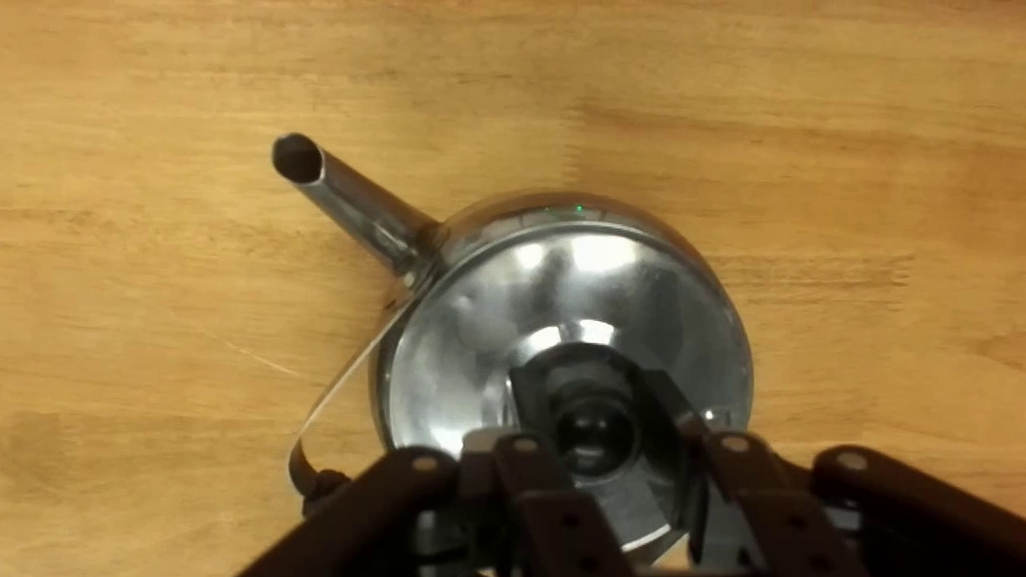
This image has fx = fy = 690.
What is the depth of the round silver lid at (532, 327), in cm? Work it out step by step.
Real size ≈ 8.8 cm
Opposite edges: (383, 341), (734, 309)
Size in pixels = √((734 − 383)² + (341 − 309)²) = 352 px
Distance = focal length × real size / size in pixels = 690 × 8.8 / 352 = 17.3 cm
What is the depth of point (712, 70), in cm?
23.4
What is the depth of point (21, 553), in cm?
27.1
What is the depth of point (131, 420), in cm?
25.8
